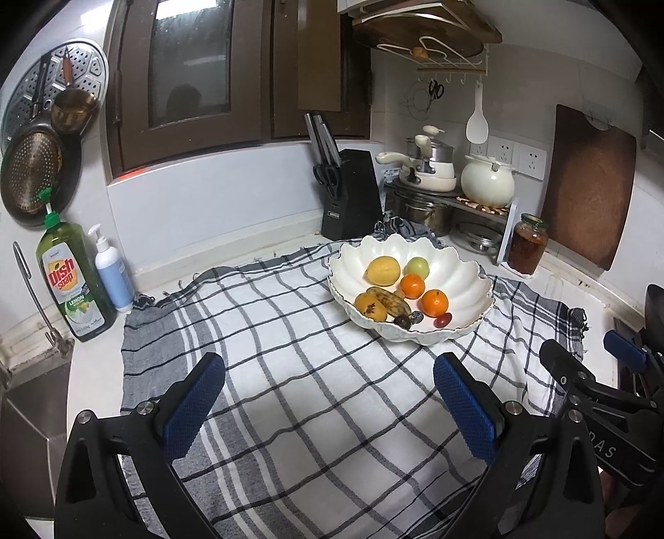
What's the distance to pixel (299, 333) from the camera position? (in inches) 15.0 inches
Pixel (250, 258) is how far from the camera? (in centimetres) 57.6 centimetres
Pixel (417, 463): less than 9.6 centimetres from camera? Nope
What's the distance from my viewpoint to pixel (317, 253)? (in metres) 0.582 metres
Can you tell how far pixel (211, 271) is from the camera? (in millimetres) 497 millimetres
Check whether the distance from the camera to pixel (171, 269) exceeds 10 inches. Yep
